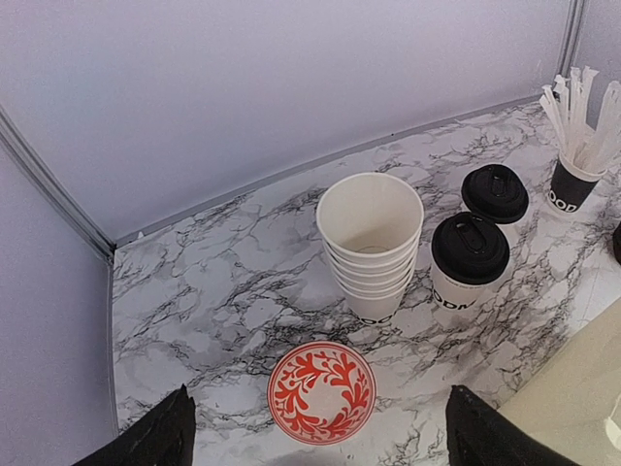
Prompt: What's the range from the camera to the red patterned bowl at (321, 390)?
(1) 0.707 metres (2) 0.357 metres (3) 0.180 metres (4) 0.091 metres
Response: (2)

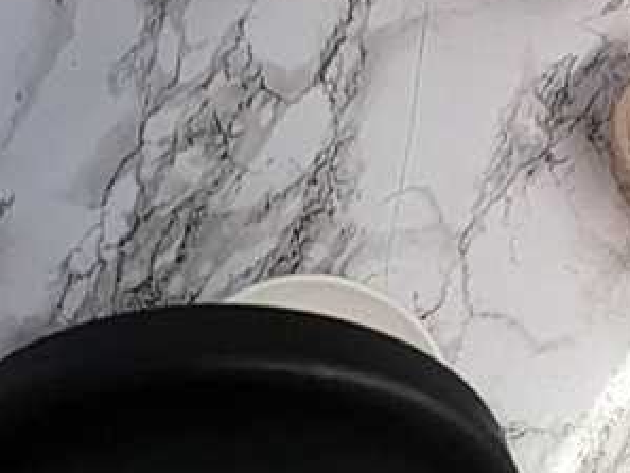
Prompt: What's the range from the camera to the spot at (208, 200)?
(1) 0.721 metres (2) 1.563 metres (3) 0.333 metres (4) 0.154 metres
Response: (3)

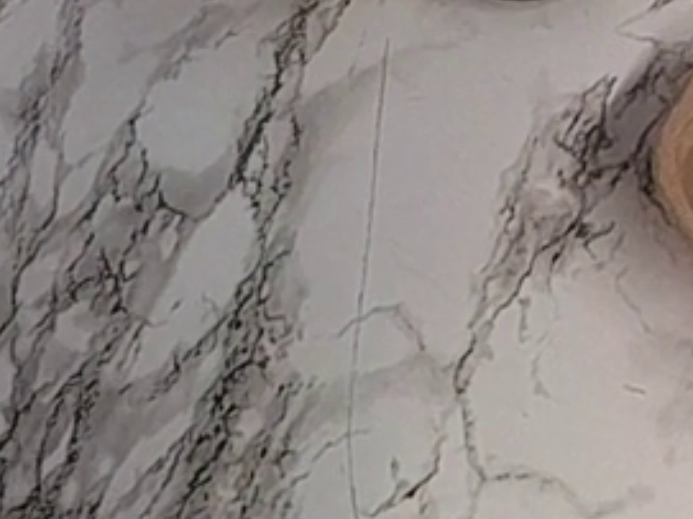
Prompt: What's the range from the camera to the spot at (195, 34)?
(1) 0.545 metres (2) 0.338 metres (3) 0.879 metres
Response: (2)

